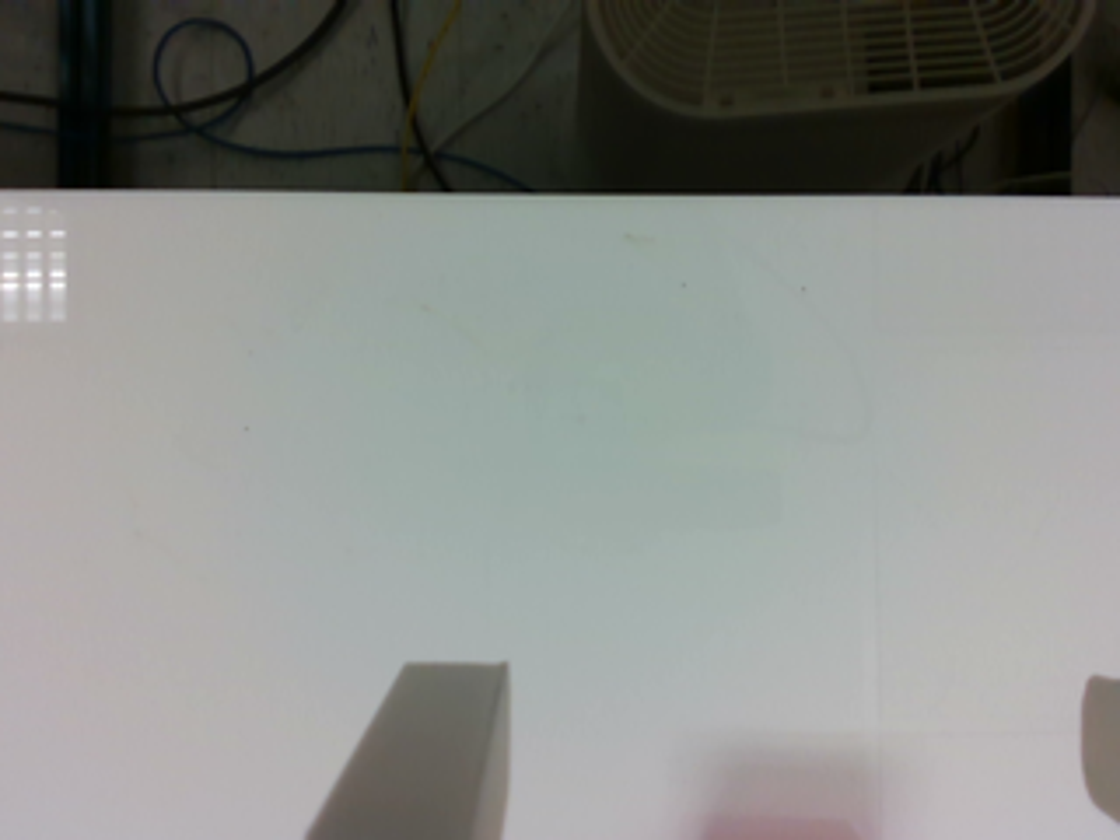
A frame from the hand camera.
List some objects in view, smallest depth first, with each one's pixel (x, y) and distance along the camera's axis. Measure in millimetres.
black cable: [320, 33], 1066 mm
black cable: [439, 176], 1070 mm

